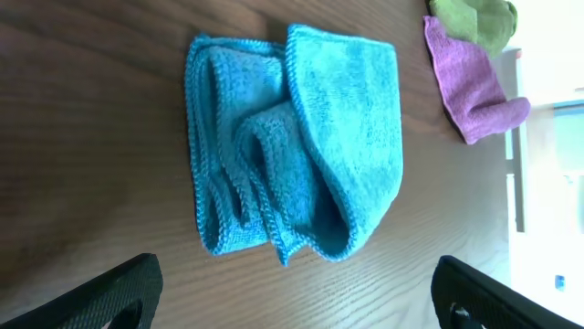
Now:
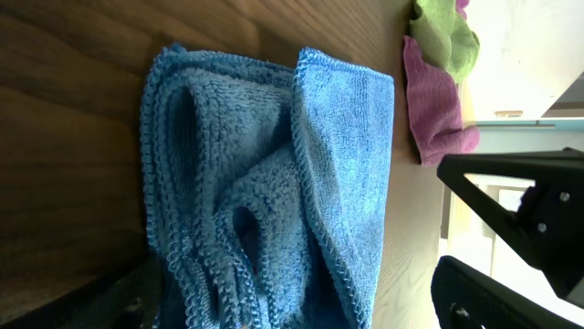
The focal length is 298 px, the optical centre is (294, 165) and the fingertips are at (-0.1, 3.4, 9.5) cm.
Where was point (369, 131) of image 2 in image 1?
[368, 89]
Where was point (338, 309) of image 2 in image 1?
[341, 220]
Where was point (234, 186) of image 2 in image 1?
[244, 121]
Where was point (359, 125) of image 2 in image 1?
[357, 84]
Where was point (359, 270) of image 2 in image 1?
[359, 194]
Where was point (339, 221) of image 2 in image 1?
[340, 157]
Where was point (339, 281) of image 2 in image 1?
[336, 195]
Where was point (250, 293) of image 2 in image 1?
[265, 201]
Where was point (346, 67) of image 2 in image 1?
[338, 38]
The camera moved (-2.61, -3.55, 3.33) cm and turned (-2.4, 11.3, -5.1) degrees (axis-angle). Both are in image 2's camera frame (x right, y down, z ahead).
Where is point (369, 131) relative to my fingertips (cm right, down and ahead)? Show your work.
In image 1: (368, 89)
Lens distortion: small
Corrected for the turn = (368, 89) rotated by (2.4, -11.3, 5.1) degrees = (315, 82)
Shift in x = 315 − 369 = -54 px
Pixels from centre = 315 − 294 = 21 px
Depth = (focal length × move right − pixels from centre × move ahead) ÷ shift = (298 × (-2.61) − 21 × 3.33) ÷ (-54) = (-777.78 − 69.93) ÷ (-54) = -847.71 ÷ (-54) = 15.7 cm
Right of the camera = (x − centre x) × depth ÷ focal length = (369 − 294) × 15.7 ÷ 298 = 4.0 cm
Down from the camera = (y − centre y) × depth ÷ focal length = (131 − 165) × 15.7 ÷ 298 = -1.8 cm
Offset = (right, down, depth) − fingertips = (4.0, -1.8, 15.7) − (-0.1, 3.4, 9.5) = (4.1, -5.2, 6.2) cm
Between the fingers? no
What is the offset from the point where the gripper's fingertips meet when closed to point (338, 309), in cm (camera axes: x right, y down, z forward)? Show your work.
In image 1: (341, 220)
Lens distortion: small
Corrected for the turn = (341, 220) rotated by (2.4, -11.3, 5.1) degrees = (277, 208)
Shift in y = 208 − 309 = -101 px
Pixels from centre = 208 − 165 = 43 px
Depth = (focal length × move down − pixels from centre × move ahead) ÷ shift = (298 × (-3.55) − 43 × 3.33) ÷ (-101) = (-1057.9 − 143.19) ÷ (-101) = -1201.09 ÷ (-101) = 11.9 cm
Right of the camera = (x − centre x) × depth ÷ focal length = (338 − 294) × 11.9 ÷ 298 = 1.8 cm
Down from the camera = (y − centre y) × depth ÷ focal length = (309 − 165) × 11.9 ÷ 298 = 5.8 cm
Offset = (right, down, depth) − fingertips = (1.8, 5.8, 11.9) − (-0.1, 3.4, 9.5) = (1.9, 2.4, 2.4) cm
Between the fingers? no
